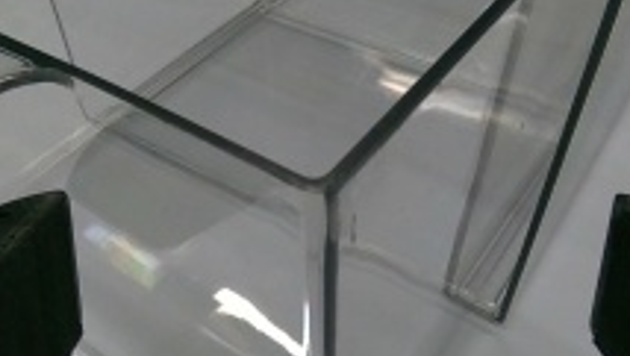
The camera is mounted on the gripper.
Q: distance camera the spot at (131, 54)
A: 8.9in
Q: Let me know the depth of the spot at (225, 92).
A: 9.4in
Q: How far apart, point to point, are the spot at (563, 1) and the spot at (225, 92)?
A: 6.3in
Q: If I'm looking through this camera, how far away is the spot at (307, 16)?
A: 10.9in
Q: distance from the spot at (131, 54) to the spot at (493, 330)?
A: 5.9in
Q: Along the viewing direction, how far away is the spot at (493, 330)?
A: 6.5in
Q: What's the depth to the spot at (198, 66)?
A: 9.8in
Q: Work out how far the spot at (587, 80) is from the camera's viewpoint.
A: 4.4in
